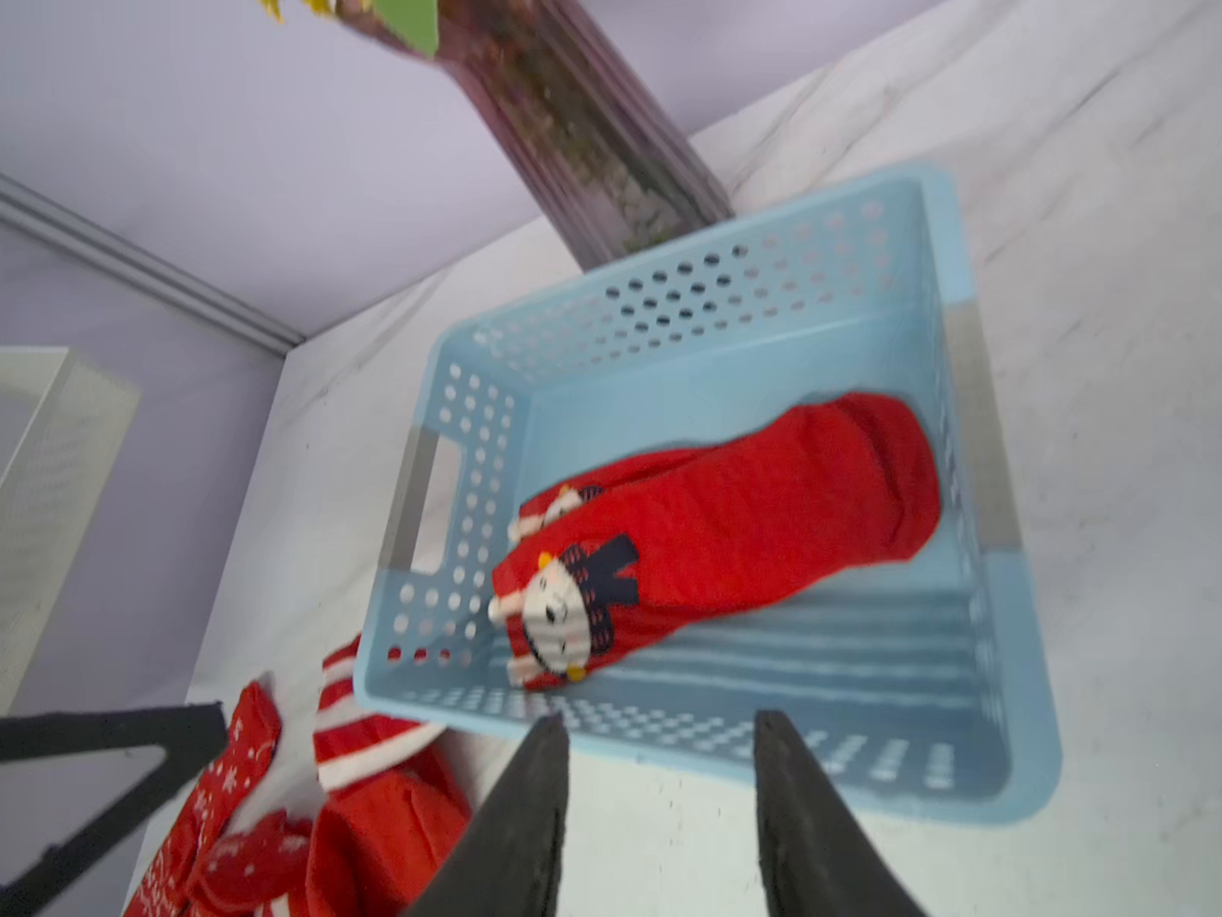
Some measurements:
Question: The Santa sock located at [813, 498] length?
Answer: 257 millimetres

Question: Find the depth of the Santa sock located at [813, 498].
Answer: 255 millimetres

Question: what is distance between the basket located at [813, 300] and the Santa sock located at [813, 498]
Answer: 101 millimetres

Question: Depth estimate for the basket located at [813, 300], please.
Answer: 279 millimetres

